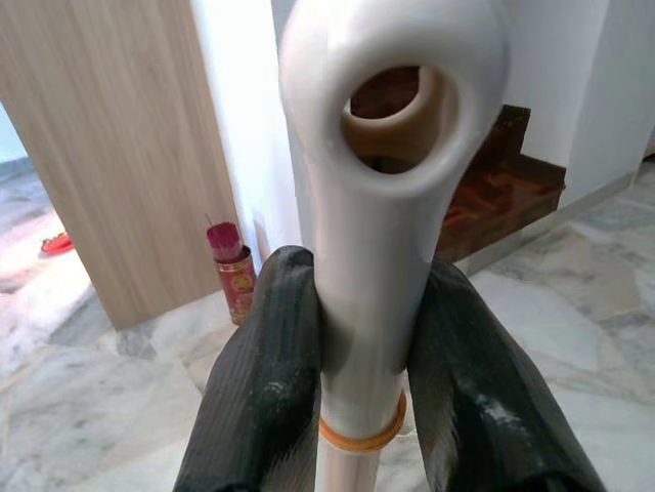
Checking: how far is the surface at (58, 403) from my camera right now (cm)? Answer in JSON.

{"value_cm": 99.1}

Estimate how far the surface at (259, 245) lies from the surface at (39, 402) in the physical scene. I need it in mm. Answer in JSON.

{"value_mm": 643}

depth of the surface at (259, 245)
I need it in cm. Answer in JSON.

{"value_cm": 112.6}

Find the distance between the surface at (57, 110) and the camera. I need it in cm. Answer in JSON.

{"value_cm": 89.5}

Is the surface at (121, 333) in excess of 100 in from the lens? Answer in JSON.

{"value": false}

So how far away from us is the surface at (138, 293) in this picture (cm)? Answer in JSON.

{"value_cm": 116.7}

